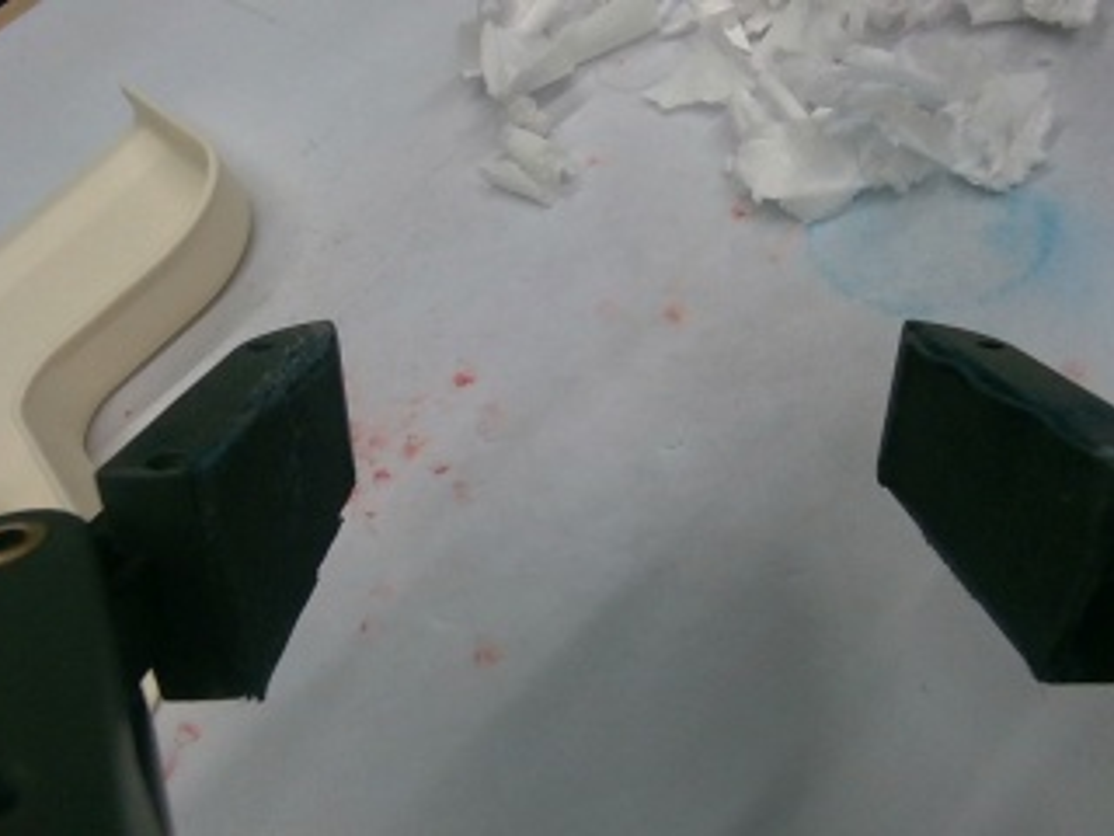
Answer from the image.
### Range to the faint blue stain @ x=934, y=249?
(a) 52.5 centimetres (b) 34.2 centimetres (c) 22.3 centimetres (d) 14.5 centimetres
d

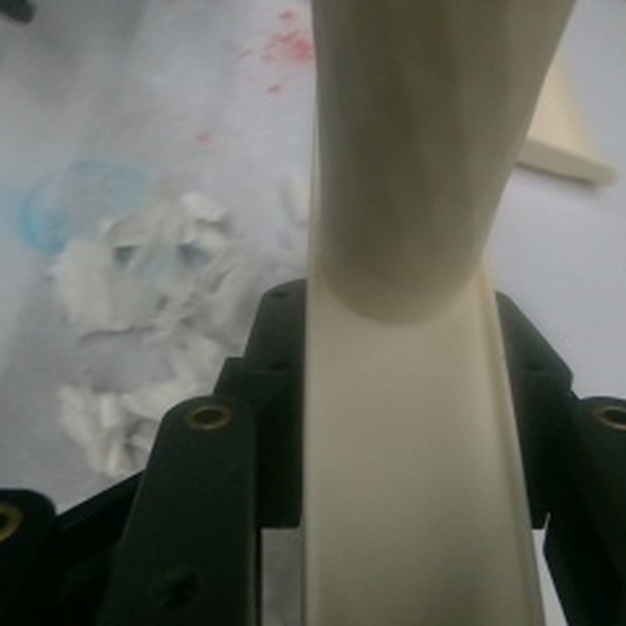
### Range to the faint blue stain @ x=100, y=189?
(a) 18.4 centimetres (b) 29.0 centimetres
a

